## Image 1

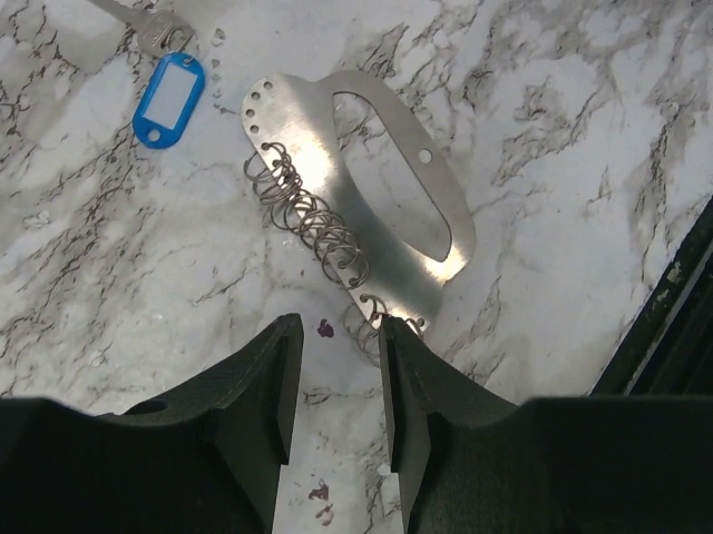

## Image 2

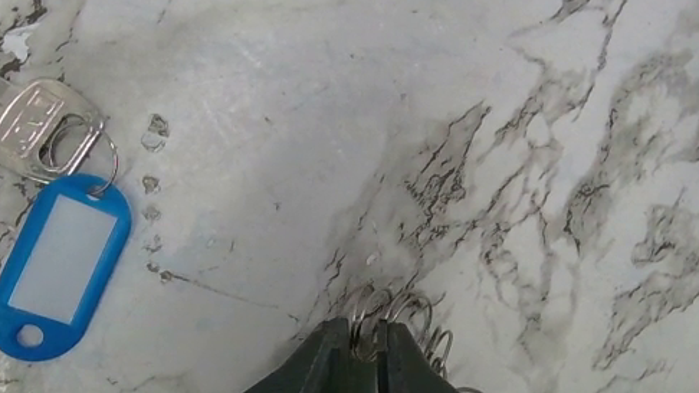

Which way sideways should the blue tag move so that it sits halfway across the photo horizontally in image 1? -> right
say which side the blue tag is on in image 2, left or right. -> left
